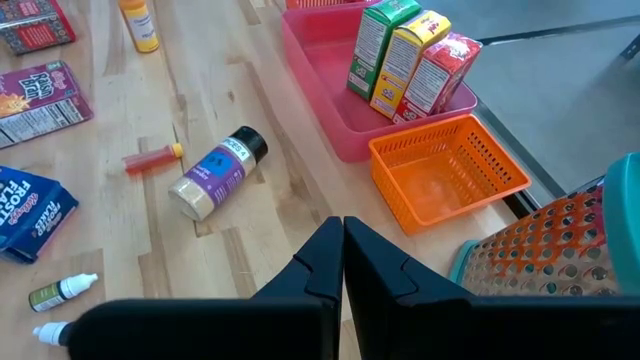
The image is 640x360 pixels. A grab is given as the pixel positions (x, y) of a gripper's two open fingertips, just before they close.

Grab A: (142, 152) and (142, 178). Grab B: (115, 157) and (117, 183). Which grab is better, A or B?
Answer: A

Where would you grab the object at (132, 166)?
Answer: [[152, 144], [161, 177]]

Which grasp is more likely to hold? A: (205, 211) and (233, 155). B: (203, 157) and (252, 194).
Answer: B

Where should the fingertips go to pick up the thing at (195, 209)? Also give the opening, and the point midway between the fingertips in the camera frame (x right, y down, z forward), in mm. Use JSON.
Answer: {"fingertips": [[170, 178], [236, 219]], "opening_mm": 89, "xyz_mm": [-121, 20, 344]}

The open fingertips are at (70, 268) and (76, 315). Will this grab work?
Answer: Yes

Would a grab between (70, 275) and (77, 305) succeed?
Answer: Yes

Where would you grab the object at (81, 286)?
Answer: [[66, 273], [73, 311]]

